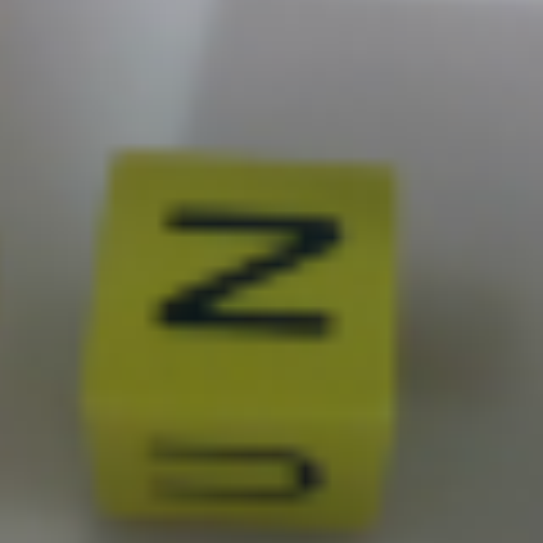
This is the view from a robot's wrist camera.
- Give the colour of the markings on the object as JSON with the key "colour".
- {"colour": "black"}
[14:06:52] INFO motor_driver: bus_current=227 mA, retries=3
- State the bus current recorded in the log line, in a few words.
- 227 mA
- Depth to the yellow block @ (251, 332), please.
- approx. 6.2 inches
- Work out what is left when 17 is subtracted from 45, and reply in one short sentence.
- Subtracting 17 from 45 leaves 28.
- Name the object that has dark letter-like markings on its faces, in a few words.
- A lettered cube
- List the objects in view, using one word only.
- Block
